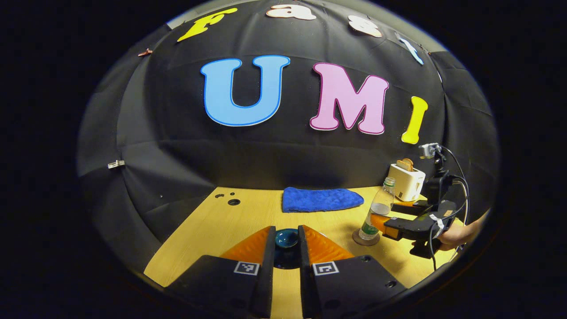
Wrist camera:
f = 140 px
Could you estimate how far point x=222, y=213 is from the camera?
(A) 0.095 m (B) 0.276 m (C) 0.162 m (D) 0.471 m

(D)

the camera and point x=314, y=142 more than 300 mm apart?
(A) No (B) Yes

(B)

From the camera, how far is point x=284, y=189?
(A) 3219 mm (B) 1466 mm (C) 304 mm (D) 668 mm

(D)

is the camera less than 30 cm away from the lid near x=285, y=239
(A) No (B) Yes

(B)

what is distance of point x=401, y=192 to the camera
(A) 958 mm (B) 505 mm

(B)

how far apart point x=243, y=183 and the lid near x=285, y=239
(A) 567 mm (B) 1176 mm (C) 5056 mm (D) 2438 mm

(A)

